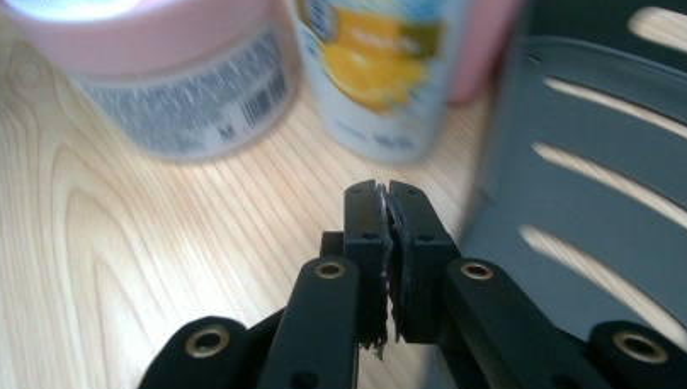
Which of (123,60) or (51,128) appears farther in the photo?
(51,128)

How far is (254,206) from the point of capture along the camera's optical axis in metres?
0.150

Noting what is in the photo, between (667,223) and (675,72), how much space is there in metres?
0.079

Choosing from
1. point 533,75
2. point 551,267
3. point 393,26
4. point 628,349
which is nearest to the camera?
point 628,349

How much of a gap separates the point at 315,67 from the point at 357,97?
20mm

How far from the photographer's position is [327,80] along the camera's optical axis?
0.132m

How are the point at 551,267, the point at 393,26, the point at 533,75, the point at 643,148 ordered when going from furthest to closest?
the point at 533,75 → the point at 643,148 → the point at 551,267 → the point at 393,26

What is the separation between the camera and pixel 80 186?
162 millimetres

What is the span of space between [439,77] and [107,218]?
0.463ft

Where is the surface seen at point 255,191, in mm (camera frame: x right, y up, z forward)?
(-36, 1, 154)

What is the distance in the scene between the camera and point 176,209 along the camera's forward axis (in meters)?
0.152

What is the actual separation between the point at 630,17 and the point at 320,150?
0.149 metres

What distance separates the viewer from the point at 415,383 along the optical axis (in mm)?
114

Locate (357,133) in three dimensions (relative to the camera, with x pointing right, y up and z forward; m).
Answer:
(0.006, 0.024, 0.145)

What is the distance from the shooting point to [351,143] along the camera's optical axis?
0.153 meters

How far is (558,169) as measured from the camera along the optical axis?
0.149 metres

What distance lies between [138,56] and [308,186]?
0.243ft

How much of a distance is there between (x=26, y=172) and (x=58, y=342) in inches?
3.37

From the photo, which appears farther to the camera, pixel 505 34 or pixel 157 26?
pixel 505 34

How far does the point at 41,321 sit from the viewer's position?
5.23 inches

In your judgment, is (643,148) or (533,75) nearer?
(643,148)

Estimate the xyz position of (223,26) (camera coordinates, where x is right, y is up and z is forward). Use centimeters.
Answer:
(-3.9, 5.5, 12.1)

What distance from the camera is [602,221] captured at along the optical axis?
0.448 ft
